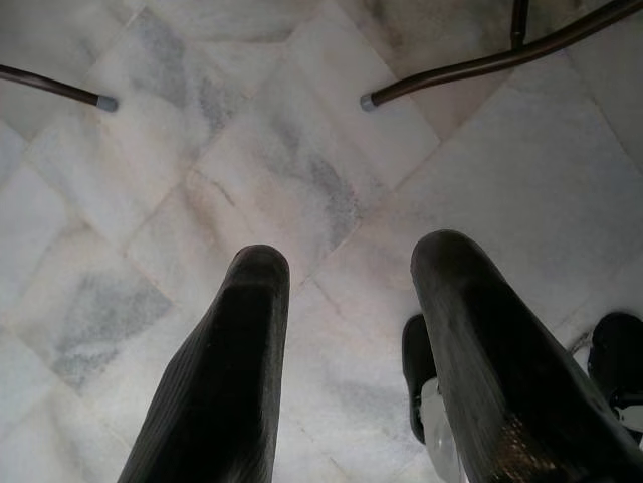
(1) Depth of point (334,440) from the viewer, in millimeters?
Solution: It's roughly 666 mm from the lens.
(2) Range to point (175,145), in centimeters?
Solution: Depth: 72 cm.
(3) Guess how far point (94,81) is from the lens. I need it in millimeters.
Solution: I'd estimate 745 mm.
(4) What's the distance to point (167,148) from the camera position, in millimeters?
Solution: 717 mm or so.
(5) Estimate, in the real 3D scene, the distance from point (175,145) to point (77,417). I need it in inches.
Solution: Looks like 20 in.
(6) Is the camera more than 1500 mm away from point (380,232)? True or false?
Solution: false
